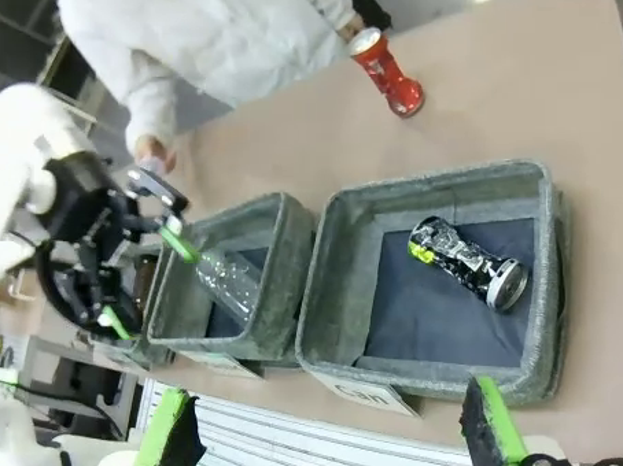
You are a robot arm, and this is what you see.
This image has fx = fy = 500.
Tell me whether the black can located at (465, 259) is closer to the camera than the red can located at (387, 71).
yes
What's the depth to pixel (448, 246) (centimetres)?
51.3 cm
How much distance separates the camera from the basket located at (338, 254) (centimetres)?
61.9 cm
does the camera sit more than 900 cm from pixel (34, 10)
no
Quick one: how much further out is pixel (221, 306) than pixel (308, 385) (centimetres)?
17.5 cm
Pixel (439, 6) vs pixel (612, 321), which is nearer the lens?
pixel (612, 321)
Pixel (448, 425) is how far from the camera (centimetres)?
48.2 cm
